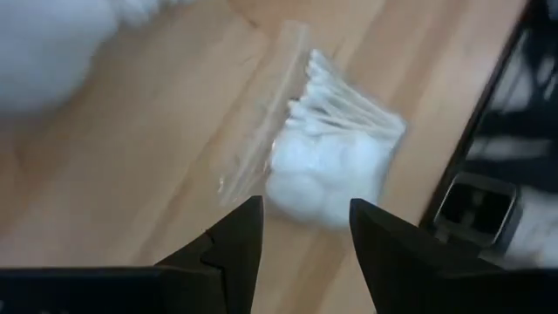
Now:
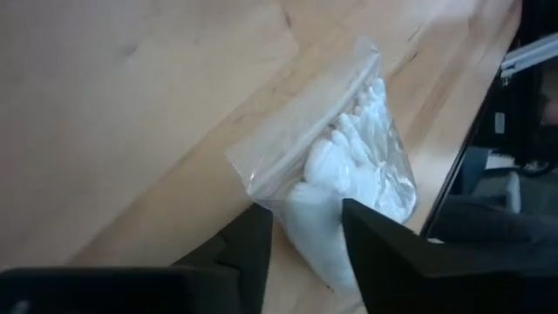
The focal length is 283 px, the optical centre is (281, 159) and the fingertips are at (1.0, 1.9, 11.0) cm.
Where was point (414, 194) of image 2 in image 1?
[400, 122]
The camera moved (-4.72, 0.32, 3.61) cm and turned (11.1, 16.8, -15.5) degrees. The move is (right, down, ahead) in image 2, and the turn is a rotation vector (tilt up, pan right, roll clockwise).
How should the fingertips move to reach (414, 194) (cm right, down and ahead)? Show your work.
Match in image 1: (400, 122)
Lens distortion: small
Without the rotation = (400, 122) rotated by (-11.1, -16.8, 15.5) degrees = (310, 198)
Shift in x = 310 − 414 = -104 px
Pixels from centre = 310 − 281 = 29 px
Depth = (focal length × move right − pixels from centre × move ahead) / shift = (283 × (-4.72) − 29 × 3.61) / (-104) = (-1335.76 − 104.69) / (-104) = -1440.45 / (-104) = 13.9 cm
Right of the camera = (x − centre x) × depth / focal length = (414 − 281) × 13.9 / 283 = 6.5 cm
Down from the camera = (y − centre y) × depth / focal length = (194 − 159) × 13.9 / 283 = 1.7 cm
From the fingertips = (right, down, depth) − fingertips = (6.5, 1.7, 13.9) − (1.0, 1.9, 11.0) = (5.5, -0.2, 2.9) cm
Is that point where the fingertips would close? no
